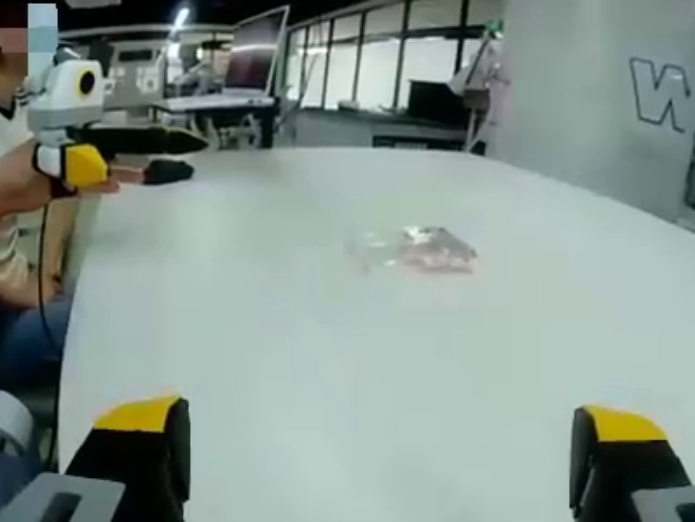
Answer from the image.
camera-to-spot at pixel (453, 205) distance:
60 cm
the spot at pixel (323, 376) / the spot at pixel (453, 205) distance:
46 cm
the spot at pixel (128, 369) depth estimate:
19 cm
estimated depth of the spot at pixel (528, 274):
37 cm
